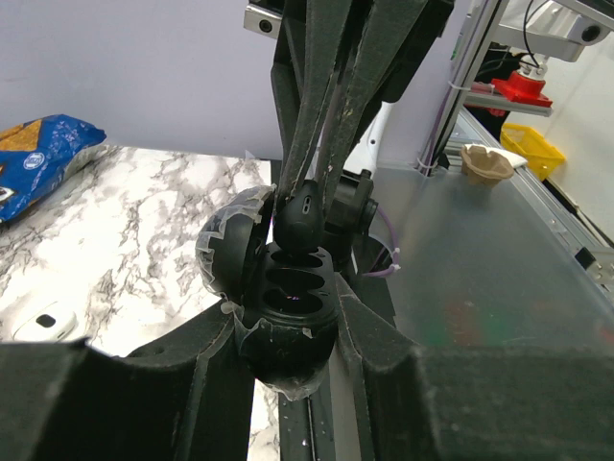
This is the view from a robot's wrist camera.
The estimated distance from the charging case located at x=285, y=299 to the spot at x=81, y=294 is 16.7 inches.
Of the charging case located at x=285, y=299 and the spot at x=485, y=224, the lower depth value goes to the charging case located at x=285, y=299.
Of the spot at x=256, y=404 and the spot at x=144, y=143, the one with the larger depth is the spot at x=144, y=143.
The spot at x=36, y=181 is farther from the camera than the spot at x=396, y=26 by 15.5 inches.
